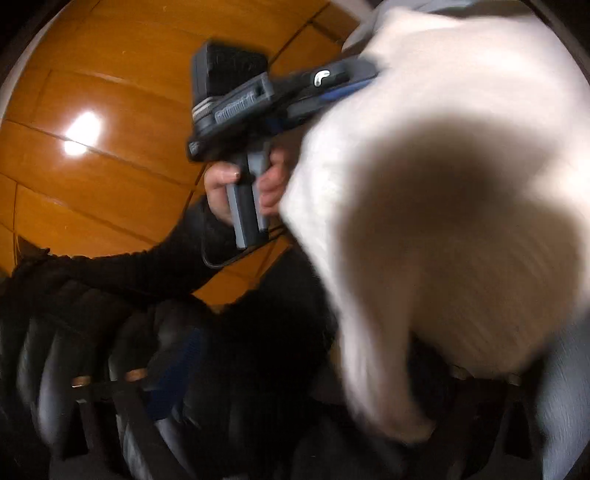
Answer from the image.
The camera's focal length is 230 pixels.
The distance from the camera to the surface at column 154, row 134 is 0.878 m.
The surface at column 212, row 289 lies at roughly 1.319 m from the camera.
Looking through the camera, the surface at column 109, row 194 is about 0.906 m away.
Judging by eye, the surface at column 166, row 109 is 0.841 m from the camera.
The distance between the lens and the surface at column 140, row 116 is 0.803 m.
